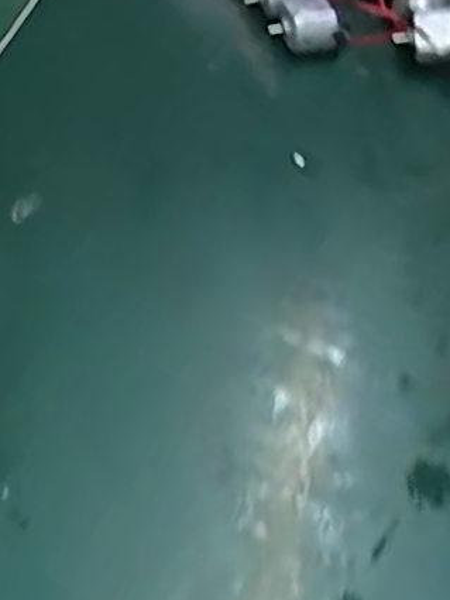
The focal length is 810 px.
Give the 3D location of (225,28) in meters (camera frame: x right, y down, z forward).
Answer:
(0.000, -0.104, 0.300)

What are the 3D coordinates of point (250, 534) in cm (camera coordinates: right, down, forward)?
(0.5, 5.3, 19.7)

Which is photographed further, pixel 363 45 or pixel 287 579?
pixel 363 45

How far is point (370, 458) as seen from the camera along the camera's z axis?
0.697ft

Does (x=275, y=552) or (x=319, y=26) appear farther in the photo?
(x=319, y=26)

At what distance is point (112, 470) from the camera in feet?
0.67

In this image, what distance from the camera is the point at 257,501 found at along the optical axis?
0.20m

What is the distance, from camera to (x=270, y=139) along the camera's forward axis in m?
0.27

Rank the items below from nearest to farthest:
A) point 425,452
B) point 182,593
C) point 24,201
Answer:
point 182,593 → point 425,452 → point 24,201

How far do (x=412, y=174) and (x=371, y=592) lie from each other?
0.430 ft

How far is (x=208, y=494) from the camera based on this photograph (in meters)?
0.20

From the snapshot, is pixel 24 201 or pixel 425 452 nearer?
pixel 425 452

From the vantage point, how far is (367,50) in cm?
29.6

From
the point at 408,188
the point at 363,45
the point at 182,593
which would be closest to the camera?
the point at 182,593

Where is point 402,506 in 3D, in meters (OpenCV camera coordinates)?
(0.042, 0.048, 0.206)

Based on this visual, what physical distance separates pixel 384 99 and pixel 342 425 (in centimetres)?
12.8

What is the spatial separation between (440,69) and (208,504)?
17.8cm

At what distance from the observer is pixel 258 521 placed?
199mm

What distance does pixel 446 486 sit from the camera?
0.687ft

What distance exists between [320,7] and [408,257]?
0.10 metres

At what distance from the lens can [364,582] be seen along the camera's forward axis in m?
0.19

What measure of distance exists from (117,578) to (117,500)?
0.056 ft

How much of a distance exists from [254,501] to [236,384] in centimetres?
3.1
